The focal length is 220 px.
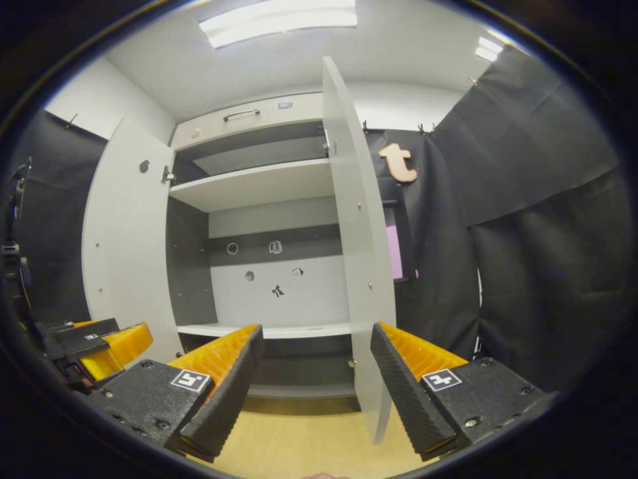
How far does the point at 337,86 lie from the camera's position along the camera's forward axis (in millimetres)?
224

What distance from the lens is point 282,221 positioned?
0.707 m

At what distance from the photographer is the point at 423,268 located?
0.881 m

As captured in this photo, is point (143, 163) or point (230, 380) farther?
point (143, 163)

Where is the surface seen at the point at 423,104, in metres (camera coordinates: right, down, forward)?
(0.754, -1.097, 1.082)

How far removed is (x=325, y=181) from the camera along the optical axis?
58.1cm

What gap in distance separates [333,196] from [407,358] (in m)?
0.655

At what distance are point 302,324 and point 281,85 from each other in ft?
2.795

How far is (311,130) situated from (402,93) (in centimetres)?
124.9

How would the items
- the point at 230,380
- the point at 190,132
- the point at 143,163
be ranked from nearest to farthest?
1. the point at 230,380
2. the point at 143,163
3. the point at 190,132

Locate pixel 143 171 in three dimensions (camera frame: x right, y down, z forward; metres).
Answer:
(-0.417, -0.188, 0.352)

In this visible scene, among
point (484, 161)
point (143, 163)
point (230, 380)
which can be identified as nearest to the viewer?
point (230, 380)

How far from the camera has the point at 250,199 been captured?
25.25 inches

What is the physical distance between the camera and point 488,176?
67.4 cm

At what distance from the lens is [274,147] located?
596 mm

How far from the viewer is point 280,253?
2.281 ft

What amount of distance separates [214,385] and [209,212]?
753mm

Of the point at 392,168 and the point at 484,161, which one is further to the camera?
the point at 392,168

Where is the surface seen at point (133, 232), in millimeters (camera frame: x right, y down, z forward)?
(-400, -21, 326)

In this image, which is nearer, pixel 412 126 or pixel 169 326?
pixel 169 326

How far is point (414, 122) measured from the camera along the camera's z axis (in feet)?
3.501

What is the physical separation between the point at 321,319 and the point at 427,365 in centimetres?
62.1

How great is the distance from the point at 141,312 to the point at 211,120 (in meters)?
0.620
